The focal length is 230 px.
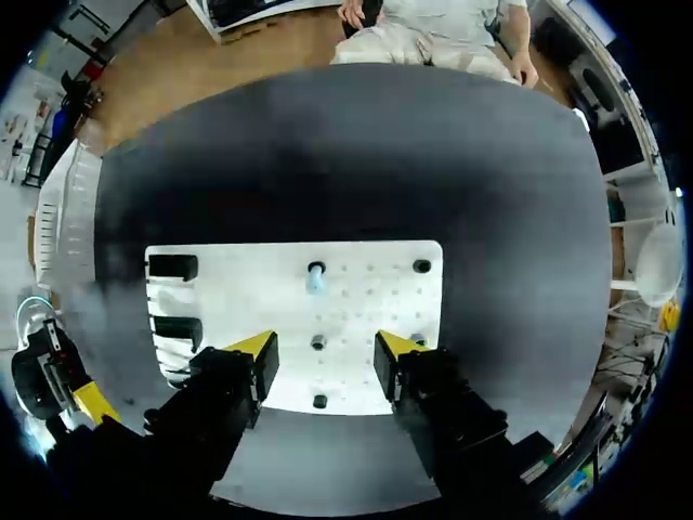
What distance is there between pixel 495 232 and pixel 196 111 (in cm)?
34.9

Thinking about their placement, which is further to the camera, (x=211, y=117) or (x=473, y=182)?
(x=211, y=117)

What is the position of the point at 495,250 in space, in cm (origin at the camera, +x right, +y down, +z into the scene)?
(14.6, -0.2, 17.1)

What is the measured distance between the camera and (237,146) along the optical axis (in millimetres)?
193

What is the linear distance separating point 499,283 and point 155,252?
34.7 cm

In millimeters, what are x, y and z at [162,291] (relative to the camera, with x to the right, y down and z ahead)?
(-180, 41, 190)

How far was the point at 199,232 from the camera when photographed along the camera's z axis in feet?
0.638

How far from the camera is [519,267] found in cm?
16.8

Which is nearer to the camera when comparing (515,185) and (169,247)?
(515,185)

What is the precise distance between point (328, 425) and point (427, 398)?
6.91 inches

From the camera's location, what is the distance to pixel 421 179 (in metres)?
0.178

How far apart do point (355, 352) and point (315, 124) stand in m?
0.203

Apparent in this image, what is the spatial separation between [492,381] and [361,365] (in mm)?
148

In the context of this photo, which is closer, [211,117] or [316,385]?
[316,385]

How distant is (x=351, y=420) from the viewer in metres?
0.179

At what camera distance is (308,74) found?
189mm

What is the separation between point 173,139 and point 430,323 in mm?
336

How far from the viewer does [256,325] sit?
0.181 m

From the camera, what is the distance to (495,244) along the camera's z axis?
0.562 ft

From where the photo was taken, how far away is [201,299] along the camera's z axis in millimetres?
186

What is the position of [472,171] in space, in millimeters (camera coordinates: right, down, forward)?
(127, -75, 174)
